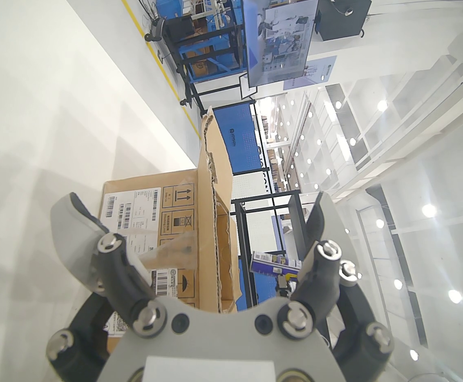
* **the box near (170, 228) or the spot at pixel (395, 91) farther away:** spot at pixel (395, 91)
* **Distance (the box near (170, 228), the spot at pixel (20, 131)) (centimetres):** 19.4
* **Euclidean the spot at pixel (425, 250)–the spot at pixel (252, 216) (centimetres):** 375.2
